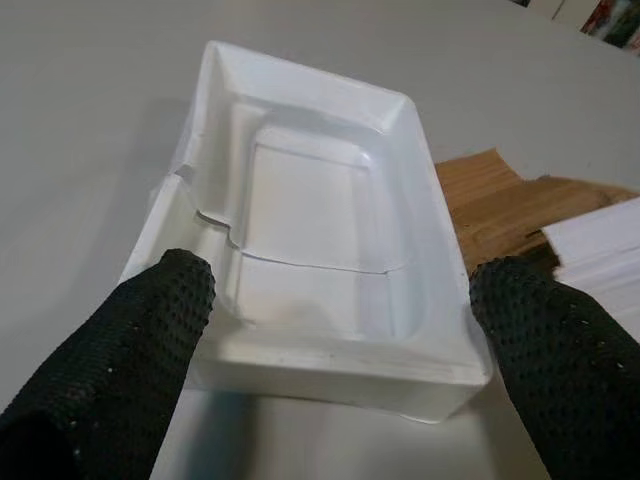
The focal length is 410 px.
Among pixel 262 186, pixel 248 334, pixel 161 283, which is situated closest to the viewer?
pixel 161 283

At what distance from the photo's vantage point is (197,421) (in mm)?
112

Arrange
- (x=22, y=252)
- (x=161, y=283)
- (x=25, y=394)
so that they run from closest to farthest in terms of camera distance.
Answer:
(x=25, y=394) → (x=161, y=283) → (x=22, y=252)

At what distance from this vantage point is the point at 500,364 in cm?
9.0

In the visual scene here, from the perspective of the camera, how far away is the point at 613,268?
0.132 meters

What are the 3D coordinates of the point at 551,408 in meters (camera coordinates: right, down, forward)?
(0.042, 0.031, 0.072)

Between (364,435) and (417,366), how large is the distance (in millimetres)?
33

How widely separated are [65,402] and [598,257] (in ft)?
0.502

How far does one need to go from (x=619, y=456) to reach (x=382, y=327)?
85mm

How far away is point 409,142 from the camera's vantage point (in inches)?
6.91

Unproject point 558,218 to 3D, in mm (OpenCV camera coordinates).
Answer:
(104, -8, 173)

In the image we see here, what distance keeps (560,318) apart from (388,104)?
0.140 meters

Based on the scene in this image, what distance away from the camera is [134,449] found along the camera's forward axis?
63mm

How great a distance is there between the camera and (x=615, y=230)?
5.47 inches

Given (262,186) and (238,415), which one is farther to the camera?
(262,186)

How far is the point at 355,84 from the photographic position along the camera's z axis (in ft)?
0.599

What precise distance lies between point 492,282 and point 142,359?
7.5cm

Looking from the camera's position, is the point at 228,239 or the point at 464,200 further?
the point at 464,200

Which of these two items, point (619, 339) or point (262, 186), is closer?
point (619, 339)

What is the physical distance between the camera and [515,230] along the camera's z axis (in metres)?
0.173

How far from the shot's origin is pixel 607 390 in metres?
0.061

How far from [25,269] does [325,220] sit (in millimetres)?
105

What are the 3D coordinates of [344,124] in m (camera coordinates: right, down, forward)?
(0.012, -0.053, 0.190)
